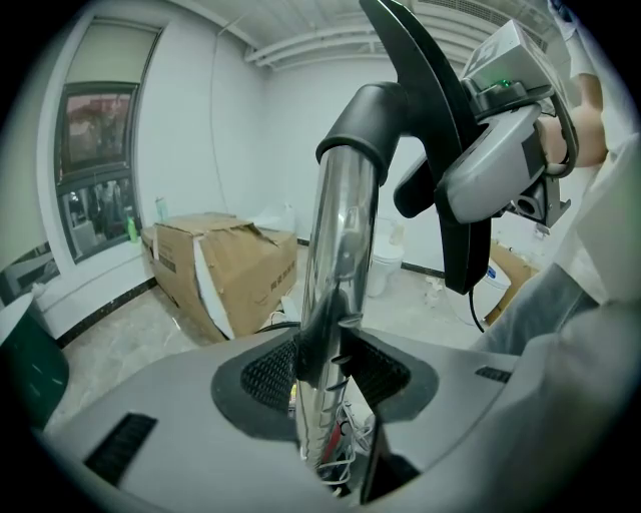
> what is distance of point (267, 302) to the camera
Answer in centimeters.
89.0 centimeters
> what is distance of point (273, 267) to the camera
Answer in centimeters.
89.0 centimeters
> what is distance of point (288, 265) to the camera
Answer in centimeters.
109.3 centimeters
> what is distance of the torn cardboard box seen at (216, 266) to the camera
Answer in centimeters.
51.6 centimeters
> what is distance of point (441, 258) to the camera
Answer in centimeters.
152.0 centimeters
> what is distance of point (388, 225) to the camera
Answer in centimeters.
136.6 centimeters
